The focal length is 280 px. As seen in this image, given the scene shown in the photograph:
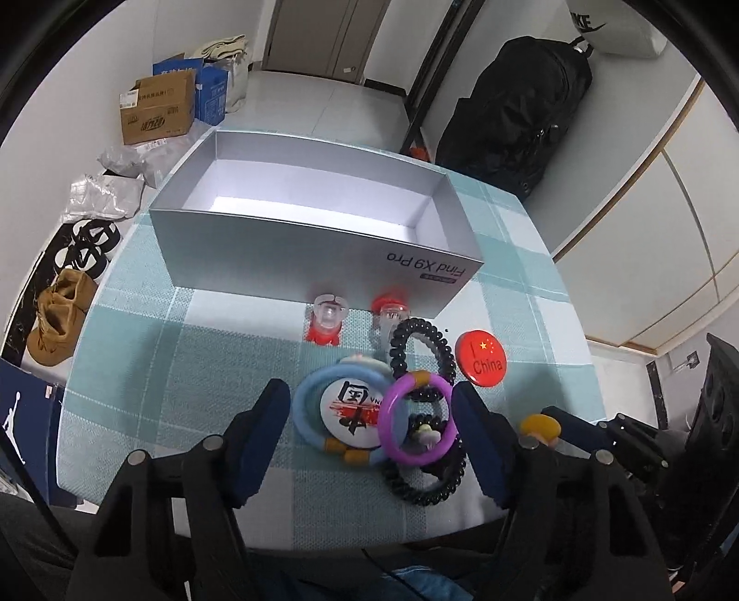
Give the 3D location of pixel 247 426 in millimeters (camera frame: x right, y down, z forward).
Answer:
(-39, 35, 80)

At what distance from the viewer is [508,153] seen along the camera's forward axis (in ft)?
1.384

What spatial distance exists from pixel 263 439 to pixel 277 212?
0.175 metres

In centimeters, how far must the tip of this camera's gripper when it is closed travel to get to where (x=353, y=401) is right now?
1.8

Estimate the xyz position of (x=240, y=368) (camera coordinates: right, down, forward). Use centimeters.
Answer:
(-6.9, 2.9, 14.1)

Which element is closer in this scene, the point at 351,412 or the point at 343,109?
the point at 351,412

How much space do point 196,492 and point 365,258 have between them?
125 mm

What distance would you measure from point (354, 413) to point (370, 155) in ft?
0.566

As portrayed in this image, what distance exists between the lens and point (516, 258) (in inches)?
10.90

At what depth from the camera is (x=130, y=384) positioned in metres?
0.112

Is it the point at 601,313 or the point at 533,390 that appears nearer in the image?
the point at 533,390

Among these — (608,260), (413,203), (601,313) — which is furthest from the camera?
(601,313)

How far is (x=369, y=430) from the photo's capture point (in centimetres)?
13.4

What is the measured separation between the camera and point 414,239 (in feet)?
0.777

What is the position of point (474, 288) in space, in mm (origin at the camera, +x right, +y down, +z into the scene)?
(89, -23, 230)

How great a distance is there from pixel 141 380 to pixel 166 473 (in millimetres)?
85

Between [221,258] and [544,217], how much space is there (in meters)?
0.572

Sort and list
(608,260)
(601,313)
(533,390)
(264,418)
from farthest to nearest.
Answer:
(601,313), (608,260), (533,390), (264,418)

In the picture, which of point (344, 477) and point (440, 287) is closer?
point (344, 477)

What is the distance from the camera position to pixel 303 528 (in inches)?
4.21

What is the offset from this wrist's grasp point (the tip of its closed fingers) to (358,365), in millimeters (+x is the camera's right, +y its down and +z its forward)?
(-6, -8, 20)

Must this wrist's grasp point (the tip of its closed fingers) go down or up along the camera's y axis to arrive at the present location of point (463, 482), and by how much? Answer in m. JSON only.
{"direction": "down", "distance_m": 0.064}

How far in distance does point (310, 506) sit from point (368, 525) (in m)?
0.032

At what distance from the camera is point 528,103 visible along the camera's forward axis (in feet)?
1.079

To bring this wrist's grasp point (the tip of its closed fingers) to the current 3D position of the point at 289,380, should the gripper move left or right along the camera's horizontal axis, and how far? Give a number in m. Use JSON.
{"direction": "left", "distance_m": 0.043}

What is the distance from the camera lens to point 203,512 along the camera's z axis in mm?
47

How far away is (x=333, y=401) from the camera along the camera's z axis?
0.140 m
